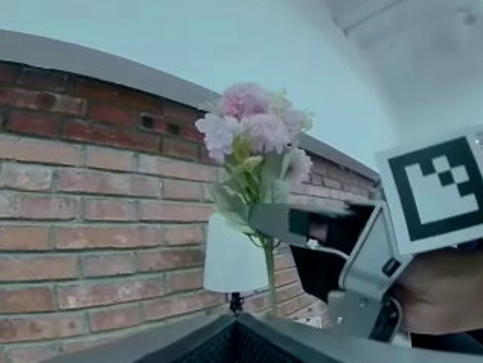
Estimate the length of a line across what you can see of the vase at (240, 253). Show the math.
True size ≈ 13.0 cm
Opposite edges: (206, 253), (264, 253)
Size in the image = 264 − 206 = 58 px
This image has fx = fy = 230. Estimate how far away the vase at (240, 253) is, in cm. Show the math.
Depth = focal length × true size / size in the image = 230 × 13.0 / 58 = 51.6 cm
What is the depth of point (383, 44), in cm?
212.4
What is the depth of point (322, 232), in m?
0.165
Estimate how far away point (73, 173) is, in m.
0.421
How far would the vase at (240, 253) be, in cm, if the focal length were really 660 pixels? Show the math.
Depth = focal length × true size / size in the image = 660 × 13.0 / 58 = 147.9 cm
